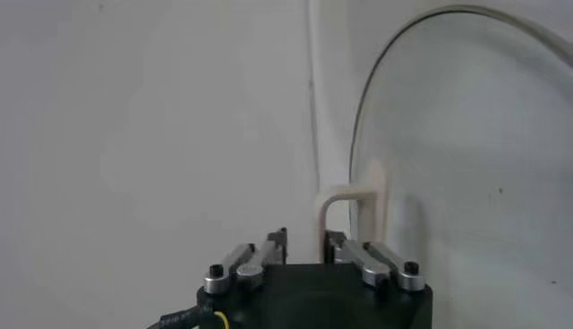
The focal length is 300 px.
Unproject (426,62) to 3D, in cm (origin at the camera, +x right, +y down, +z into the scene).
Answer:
(8.7, -6.7, 18.5)

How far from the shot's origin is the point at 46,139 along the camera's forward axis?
18.35 inches

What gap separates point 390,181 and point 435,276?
0.298ft

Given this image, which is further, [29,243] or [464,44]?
[29,243]

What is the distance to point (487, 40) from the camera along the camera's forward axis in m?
0.137

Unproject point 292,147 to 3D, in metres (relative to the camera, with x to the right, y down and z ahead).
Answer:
(0.005, -0.035, 0.516)

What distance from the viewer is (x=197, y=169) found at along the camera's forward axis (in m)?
0.503

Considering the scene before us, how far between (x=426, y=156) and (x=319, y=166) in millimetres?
318

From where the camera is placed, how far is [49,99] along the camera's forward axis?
45.7 cm

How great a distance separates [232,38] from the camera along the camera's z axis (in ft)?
1.558

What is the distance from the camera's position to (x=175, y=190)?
505 mm

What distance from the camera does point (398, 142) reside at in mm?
228

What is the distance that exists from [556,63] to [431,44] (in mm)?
79

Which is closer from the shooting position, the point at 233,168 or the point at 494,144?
the point at 494,144

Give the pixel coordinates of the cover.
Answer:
(466, 134)

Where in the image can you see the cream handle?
(350, 194)

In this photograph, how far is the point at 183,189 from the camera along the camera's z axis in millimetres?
506

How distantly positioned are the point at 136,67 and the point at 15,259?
385mm
